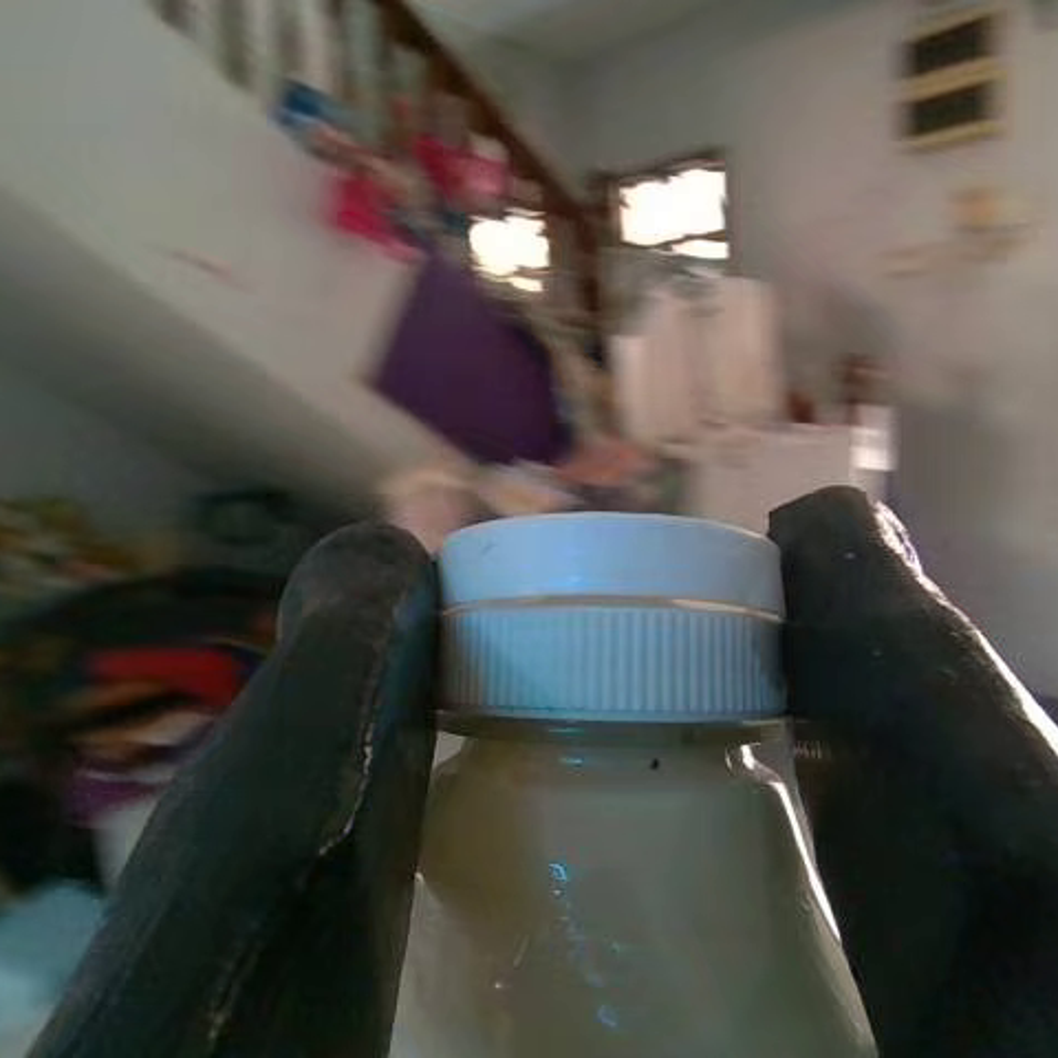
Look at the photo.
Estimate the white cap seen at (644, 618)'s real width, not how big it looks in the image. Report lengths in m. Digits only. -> 0.019
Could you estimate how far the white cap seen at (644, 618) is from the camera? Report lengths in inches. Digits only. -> 3.1
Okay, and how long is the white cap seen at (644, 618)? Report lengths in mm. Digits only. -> 33
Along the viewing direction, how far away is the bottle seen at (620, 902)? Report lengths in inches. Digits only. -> 3.1
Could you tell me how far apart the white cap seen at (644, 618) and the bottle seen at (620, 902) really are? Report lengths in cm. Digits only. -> 2.5
